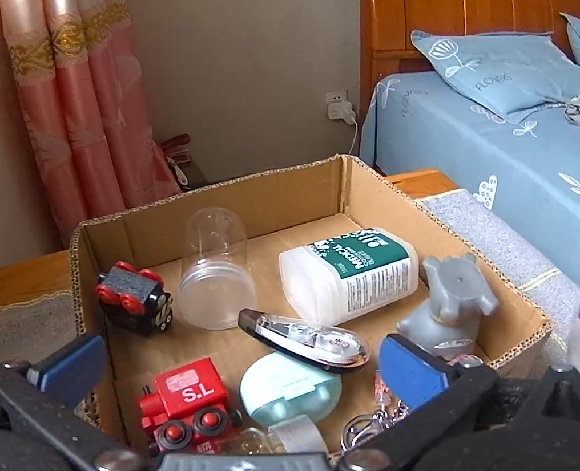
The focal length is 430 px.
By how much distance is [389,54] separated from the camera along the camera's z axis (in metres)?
1.219

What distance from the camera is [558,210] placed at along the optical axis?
689 millimetres

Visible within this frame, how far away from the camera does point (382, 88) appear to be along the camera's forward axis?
1.220 m

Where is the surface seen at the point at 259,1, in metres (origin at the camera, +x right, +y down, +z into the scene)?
(-0.079, -0.728, 1.185)

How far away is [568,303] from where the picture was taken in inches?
12.90

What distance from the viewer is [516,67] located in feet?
3.690

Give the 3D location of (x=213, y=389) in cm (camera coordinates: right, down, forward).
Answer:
(-4.1, 8.6, 22.4)

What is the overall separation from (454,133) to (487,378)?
0.972 meters

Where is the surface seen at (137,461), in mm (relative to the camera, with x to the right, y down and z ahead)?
(-24, 37, 59)

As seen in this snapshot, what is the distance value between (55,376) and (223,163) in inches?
54.88

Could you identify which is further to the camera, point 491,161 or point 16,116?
point 491,161

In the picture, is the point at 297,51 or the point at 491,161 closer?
the point at 491,161

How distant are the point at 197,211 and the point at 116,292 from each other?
111mm

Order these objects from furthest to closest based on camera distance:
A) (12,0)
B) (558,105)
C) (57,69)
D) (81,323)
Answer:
(558,105), (57,69), (12,0), (81,323)

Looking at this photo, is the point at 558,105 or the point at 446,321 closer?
the point at 446,321

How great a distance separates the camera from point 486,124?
3.117 feet

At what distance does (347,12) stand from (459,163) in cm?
69.0

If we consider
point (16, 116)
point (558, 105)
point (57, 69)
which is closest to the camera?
point (57, 69)

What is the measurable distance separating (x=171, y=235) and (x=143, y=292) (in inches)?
3.72

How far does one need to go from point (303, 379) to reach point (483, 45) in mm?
1330

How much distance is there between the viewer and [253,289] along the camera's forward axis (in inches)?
11.39

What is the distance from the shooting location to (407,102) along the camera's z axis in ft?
3.648

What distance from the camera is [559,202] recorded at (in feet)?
2.252
